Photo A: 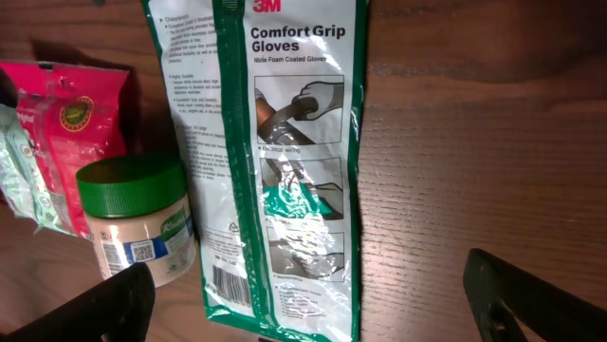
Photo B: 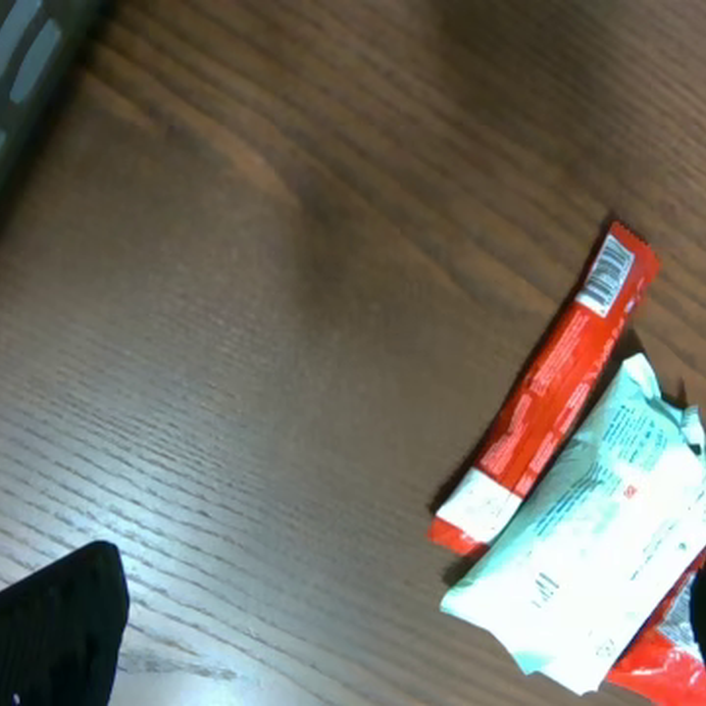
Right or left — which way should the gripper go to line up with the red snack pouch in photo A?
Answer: left
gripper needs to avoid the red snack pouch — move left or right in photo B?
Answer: left
